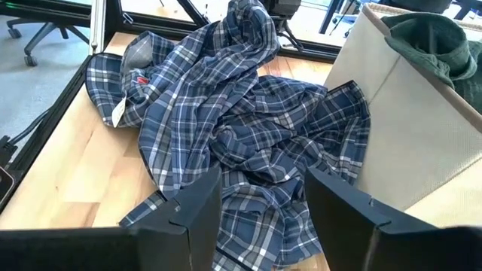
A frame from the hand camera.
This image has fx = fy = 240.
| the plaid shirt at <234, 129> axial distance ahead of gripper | 0.223 metres. |
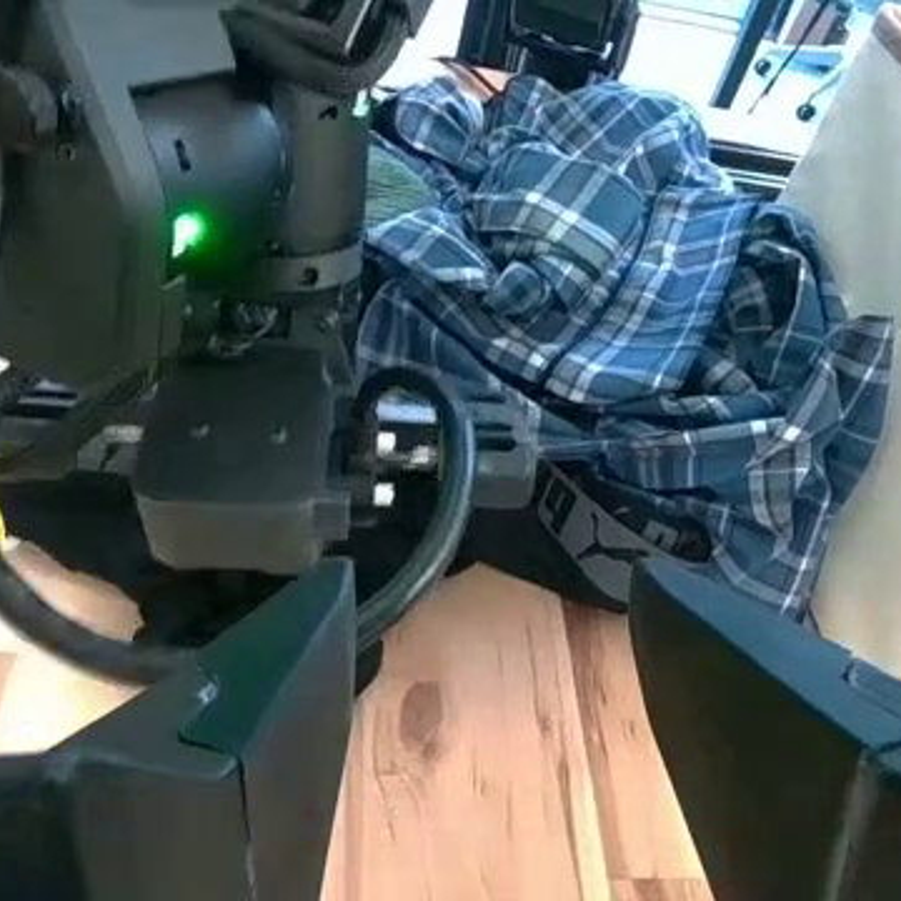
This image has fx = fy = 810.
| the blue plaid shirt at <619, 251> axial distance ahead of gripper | 0.275 metres. |
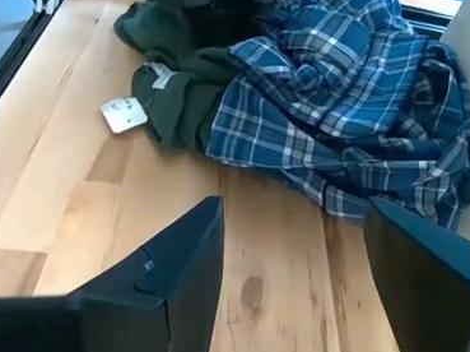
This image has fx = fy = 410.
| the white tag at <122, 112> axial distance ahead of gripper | 0.312 metres. |
